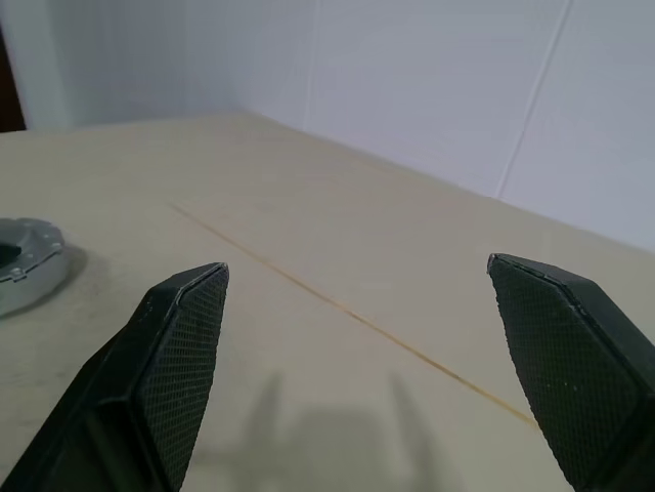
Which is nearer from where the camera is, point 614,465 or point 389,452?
point 614,465

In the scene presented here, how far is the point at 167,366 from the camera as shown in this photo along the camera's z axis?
6.6 centimetres

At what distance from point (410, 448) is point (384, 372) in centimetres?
5.6

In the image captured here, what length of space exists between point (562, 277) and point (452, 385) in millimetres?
215

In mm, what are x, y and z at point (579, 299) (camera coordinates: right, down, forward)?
(45, 10, 71)

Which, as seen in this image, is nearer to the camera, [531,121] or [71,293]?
[71,293]

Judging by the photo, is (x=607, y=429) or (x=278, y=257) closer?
(x=607, y=429)

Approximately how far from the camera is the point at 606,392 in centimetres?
6.2

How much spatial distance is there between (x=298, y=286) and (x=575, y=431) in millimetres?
292

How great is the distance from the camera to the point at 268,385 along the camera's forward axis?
25.4cm

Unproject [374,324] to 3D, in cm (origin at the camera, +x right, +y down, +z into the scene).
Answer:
(4.0, 6.3, 31.8)

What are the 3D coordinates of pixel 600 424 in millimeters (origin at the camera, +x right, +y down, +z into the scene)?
(44, 29, 63)

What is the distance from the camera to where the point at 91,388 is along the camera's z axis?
5.8 centimetres

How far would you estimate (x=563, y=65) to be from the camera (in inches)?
21.38

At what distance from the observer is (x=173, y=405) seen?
0.224 feet

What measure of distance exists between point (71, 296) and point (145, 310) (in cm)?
29.0

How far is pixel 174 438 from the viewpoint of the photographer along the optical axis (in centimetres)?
6.9

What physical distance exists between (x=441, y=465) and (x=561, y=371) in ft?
0.582

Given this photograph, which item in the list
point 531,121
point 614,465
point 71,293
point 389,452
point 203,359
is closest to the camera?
point 614,465

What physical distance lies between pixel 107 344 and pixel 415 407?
226mm

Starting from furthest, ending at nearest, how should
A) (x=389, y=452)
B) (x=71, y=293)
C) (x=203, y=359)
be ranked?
(x=71, y=293) → (x=389, y=452) → (x=203, y=359)

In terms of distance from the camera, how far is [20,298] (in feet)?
0.910

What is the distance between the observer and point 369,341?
30.0 cm
